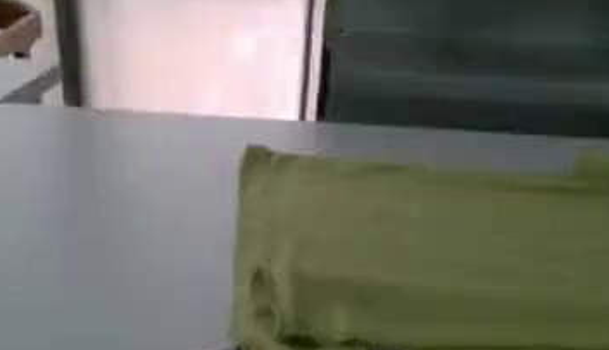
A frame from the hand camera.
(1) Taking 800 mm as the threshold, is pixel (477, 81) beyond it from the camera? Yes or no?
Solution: Yes
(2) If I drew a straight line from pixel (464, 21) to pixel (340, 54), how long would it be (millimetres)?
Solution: It's about 400 mm.
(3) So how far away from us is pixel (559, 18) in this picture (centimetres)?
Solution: The depth is 143.6 cm.
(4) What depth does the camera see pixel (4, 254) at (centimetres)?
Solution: It's about 30.0 cm away.
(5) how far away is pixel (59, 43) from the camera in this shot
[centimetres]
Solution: It's about 164.5 cm away.
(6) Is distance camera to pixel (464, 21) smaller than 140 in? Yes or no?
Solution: Yes
